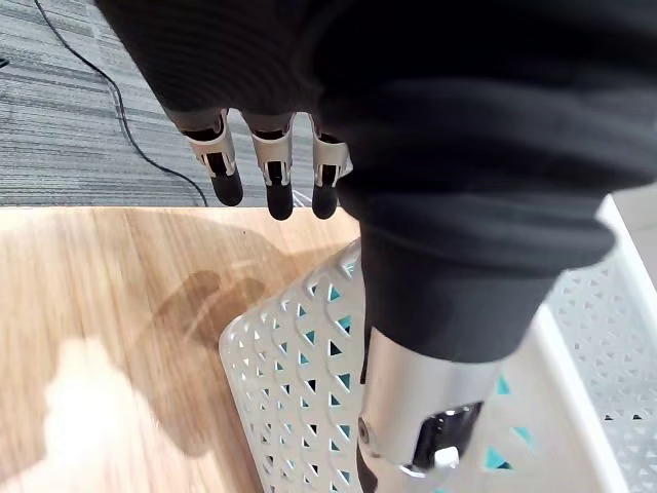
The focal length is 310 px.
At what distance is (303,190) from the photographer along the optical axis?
89.0cm

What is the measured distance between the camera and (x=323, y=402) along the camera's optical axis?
0.112 m

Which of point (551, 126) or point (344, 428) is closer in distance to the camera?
point (551, 126)

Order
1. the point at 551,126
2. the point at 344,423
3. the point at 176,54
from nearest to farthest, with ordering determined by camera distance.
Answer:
the point at 551,126 → the point at 176,54 → the point at 344,423

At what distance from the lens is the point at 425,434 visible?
66 millimetres

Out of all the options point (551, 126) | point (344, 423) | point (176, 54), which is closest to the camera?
point (551, 126)

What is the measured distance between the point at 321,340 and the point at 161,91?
0.086 m

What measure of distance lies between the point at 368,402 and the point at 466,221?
0.153 ft

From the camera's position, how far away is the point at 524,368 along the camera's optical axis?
6.8cm

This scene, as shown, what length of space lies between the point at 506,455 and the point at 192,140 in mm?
156

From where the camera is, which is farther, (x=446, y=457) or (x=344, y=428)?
(x=344, y=428)

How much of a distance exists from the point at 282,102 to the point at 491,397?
0.085 metres

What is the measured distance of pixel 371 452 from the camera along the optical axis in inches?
2.73

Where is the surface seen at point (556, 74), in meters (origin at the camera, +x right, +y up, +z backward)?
(0.030, 0.025, -0.041)

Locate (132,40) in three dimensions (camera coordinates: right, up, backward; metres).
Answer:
(-0.040, 0.042, -0.060)

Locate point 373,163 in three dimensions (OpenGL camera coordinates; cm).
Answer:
(0.6, 1.6, -5.3)

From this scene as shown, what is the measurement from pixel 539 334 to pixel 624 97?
4.5 cm

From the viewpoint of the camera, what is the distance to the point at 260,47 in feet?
0.187

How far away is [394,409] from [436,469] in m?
0.020

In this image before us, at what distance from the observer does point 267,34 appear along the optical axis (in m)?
0.053

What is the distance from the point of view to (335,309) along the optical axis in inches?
3.95

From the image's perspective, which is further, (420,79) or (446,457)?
(446,457)

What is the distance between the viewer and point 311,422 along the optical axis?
0.118m
